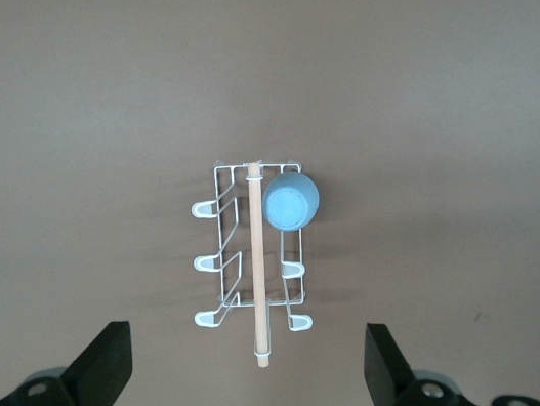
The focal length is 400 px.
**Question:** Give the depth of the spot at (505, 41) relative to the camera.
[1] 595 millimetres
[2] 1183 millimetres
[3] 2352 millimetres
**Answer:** 1

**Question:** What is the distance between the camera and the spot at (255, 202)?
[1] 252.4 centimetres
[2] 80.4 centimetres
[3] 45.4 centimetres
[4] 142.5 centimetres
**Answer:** 3

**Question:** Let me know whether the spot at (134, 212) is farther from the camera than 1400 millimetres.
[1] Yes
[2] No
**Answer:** 2

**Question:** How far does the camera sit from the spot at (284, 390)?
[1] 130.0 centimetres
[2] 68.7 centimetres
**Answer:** 2

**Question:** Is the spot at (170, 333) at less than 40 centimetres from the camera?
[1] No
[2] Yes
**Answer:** 1

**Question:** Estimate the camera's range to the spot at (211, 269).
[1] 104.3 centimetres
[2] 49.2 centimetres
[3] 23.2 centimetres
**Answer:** 2

